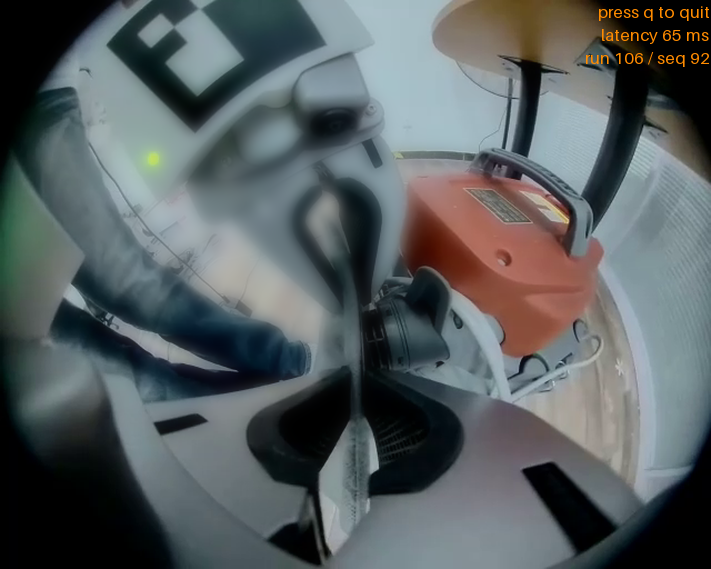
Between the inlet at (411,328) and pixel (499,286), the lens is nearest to pixel (499,286).
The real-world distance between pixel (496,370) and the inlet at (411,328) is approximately 63 mm.
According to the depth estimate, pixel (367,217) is 116 mm from the camera.
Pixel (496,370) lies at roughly 81 mm from the camera.
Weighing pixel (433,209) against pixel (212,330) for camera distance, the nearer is pixel (433,209).
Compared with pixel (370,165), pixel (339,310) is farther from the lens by 34 mm.
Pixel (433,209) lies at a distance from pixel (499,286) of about 68 mm.
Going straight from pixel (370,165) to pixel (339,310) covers 110 mm.
